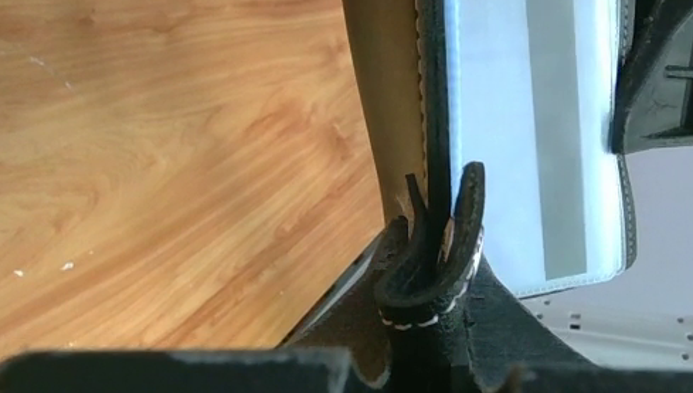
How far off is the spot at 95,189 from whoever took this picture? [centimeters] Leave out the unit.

36.9

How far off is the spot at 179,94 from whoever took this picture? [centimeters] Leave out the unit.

43.2

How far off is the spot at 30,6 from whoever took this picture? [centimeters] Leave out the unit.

34.5

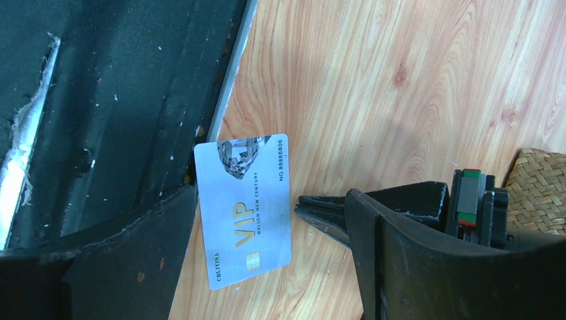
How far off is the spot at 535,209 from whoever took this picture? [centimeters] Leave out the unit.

28.0

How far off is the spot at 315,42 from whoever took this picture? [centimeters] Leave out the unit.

16.4

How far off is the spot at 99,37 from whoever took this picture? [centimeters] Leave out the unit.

11.4

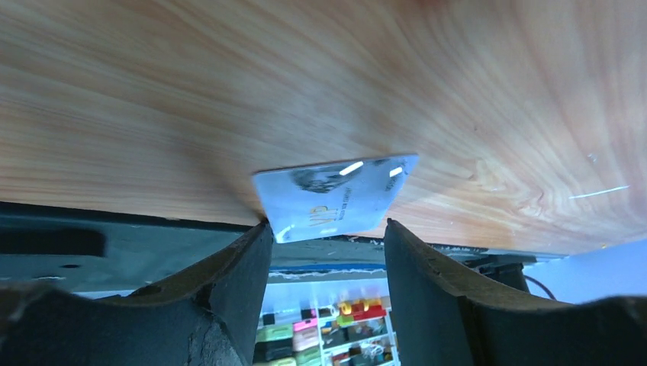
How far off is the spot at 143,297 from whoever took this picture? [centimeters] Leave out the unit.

6.1

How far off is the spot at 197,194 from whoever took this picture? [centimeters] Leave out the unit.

10.4

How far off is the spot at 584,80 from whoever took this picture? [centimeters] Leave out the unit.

7.4

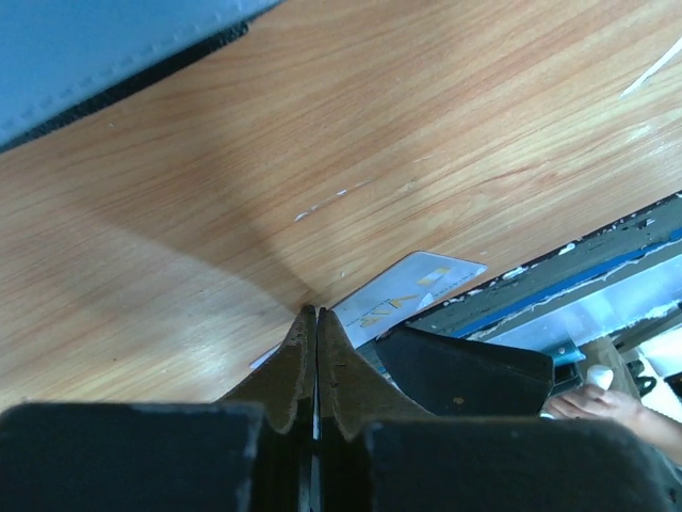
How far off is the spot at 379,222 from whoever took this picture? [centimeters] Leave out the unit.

11.2

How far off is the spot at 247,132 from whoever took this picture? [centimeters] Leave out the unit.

7.0

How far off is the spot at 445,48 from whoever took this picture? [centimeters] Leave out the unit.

7.0

